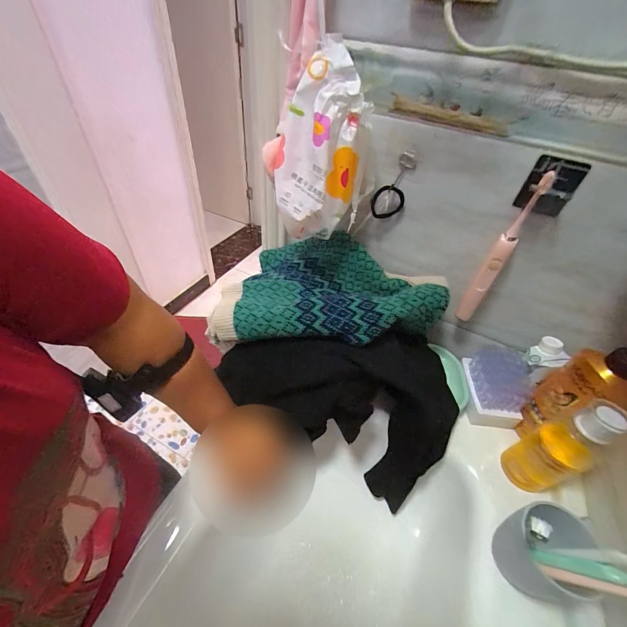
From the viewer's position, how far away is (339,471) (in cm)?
51.5

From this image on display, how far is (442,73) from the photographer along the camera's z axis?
363mm

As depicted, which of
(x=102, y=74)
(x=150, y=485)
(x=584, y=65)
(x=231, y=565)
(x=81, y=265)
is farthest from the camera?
(x=102, y=74)

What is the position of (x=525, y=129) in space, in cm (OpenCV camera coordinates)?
(25.4, -22.1, 35.2)

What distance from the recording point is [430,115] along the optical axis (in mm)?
405

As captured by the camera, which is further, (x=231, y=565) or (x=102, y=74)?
(x=102, y=74)

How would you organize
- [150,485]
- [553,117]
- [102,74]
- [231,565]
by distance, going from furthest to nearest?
[102,74]
[231,565]
[150,485]
[553,117]

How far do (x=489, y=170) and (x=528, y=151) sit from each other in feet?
0.15

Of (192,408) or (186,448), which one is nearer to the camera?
(192,408)

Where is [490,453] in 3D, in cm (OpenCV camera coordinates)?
(28.4, 22.4, 47.1)

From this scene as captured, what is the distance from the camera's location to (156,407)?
1287 mm

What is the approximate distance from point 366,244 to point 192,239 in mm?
1436

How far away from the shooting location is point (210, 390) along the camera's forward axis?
38.3 centimetres

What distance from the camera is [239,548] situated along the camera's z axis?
463 millimetres

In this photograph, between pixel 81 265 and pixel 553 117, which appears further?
pixel 553 117

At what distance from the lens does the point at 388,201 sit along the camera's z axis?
18.67 inches

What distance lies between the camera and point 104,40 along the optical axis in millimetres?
993

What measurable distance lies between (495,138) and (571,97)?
0.07 metres

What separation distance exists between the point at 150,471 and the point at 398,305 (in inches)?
16.19

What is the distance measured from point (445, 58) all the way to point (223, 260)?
6.367 ft

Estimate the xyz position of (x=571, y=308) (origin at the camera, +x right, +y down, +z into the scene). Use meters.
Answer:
(0.393, -0.007, 0.448)

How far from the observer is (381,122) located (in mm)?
437

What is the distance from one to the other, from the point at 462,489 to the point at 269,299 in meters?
0.42
